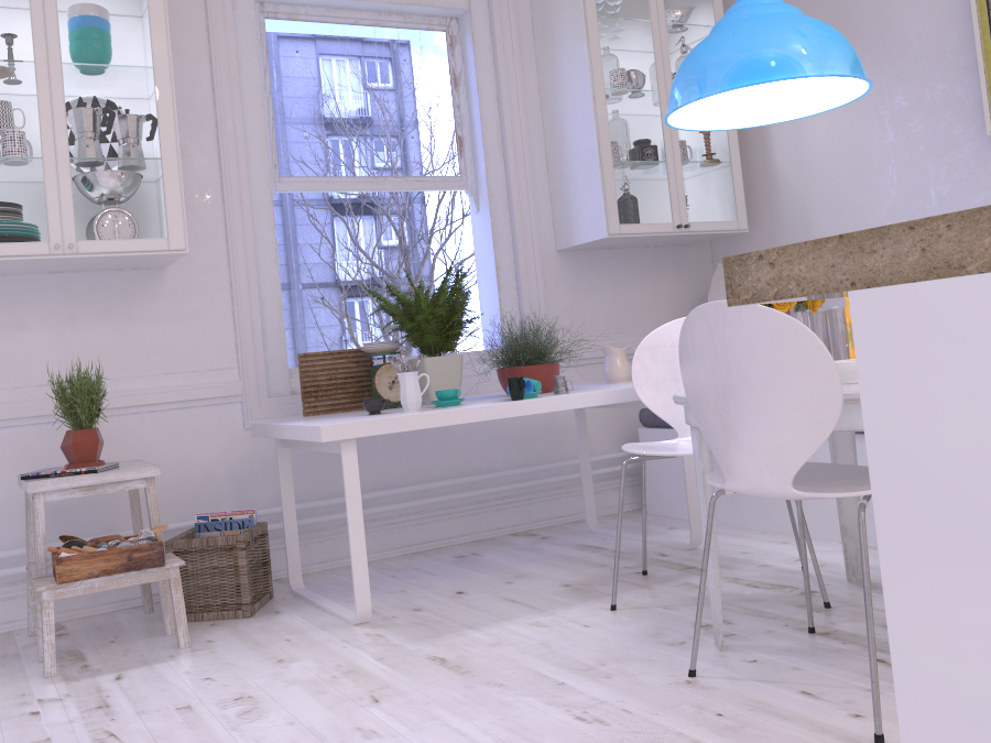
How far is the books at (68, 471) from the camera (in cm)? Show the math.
Edges: (19, 476), (118, 466)
Physical size ≈ 31.7 cm
Size in pixels = sqrt((118 - 19)^2 + (476 - 466)^2) = 100 px
Focal length ≈ 980 px
Depth = focal length * physical size / size in pixels = 980 * 31.7 / 100 = 310.7 cm
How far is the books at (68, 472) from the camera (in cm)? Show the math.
Edges: (19, 476), (119, 466)
Physical size ≈ 31.9 cm
Size in pixels = sqrt((119 - 19)^2 + (476 - 466)^2) = 100 px
Depth = focal length * physical size / size in pixels = 980 * 31.9 / 100 = 312.6 cm
